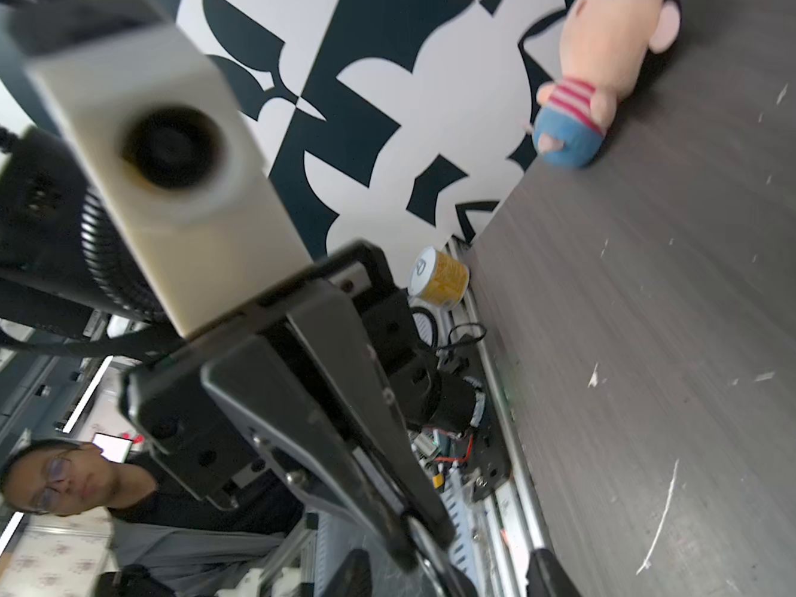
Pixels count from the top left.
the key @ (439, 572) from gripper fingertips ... 1.2 cm
